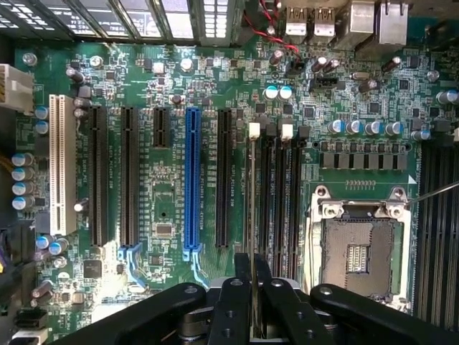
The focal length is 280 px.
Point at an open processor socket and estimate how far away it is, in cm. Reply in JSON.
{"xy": [356, 251], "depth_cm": 19.7}
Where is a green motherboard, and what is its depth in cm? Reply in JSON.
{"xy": [166, 208], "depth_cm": 19.0}
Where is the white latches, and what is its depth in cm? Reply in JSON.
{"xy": [252, 129], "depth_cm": 17.3}
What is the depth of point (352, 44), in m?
0.181
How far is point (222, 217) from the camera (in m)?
0.187
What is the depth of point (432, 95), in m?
0.196
